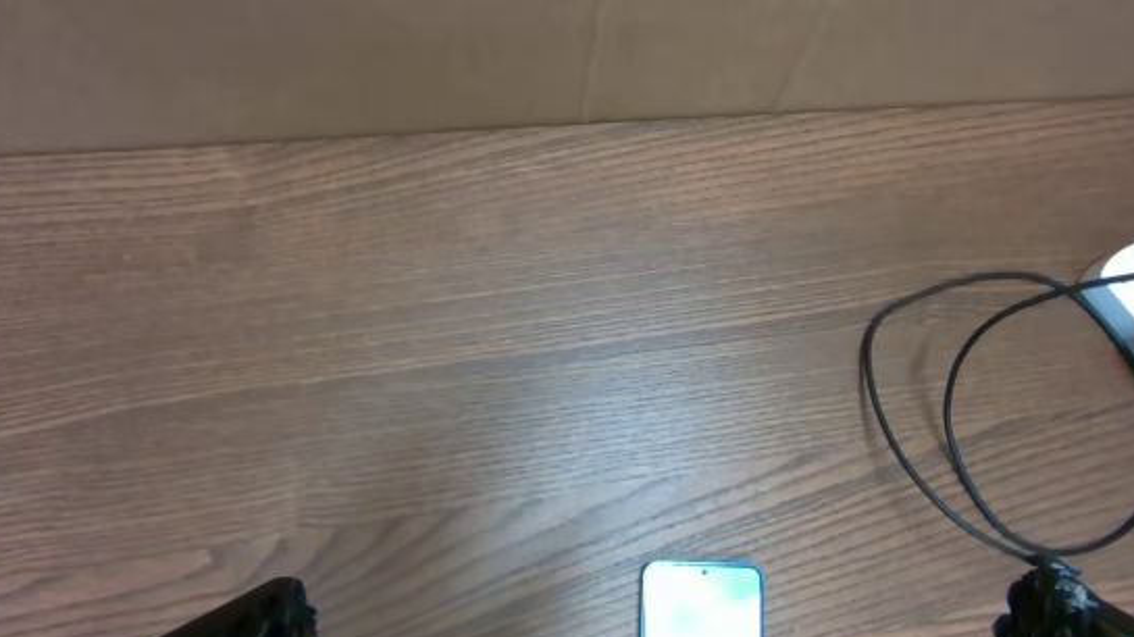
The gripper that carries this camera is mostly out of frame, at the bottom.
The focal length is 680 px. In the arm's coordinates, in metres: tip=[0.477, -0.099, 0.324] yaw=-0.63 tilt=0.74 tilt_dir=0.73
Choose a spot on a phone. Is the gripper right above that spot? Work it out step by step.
Phone: pixel (702, 613)
Where the gripper would land: (533, 569)
Offset right in the picture ≈ 0.102 m
Offset up in the picture ≈ -0.025 m
Picture right, in the arm's axes = (cos(yaw), sin(yaw)) = (cos(-0.63), sin(-0.63)) = (0.808, -0.589)
Picture up, in the arm's axes = (-sin(yaw), cos(yaw)) = (0.589, 0.808)
Move = offset right × picture right + offset up × picture up = 0.102 × (0.808, -0.589) + (-0.025) × (0.589, 0.808) = (0.068, -0.080) m
New position = tip + move = (0.477, -0.099) + (0.068, -0.080) = (0.545, -0.179) m
Length of the move = √(0.068² + (-0.080)²) = 0.105 m
Lined up (within 0.02 m)? 0.105 ≥ 0.02, so no
